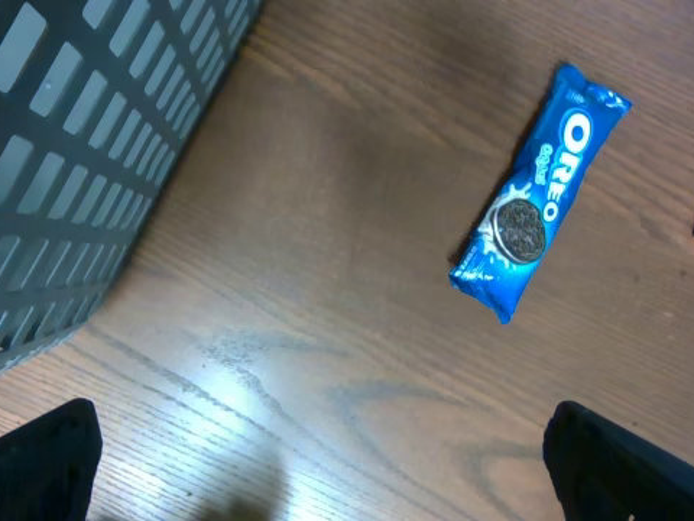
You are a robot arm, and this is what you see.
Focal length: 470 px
the spot at <430, 158> camera depth ... 0.378 m.
estimated depth of the spot at <508, 287> ... 0.355 m.
the spot at <430, 476> distance from viewpoint ... 0.366 m.
the spot at <422, 55> vs the spot at <125, 180> nearer ... The spot at <125, 180>.
spatial distance the spot at <430, 158> to the spot at <359, 491> ... 0.265 m.
the spot at <101, 427> / the spot at <508, 287> distance ... 0.323 m.
d(the spot at <430, 476>, the spot at <125, 180>) ... 0.306 m.
estimated depth of the spot at <101, 427> ... 0.343 m.
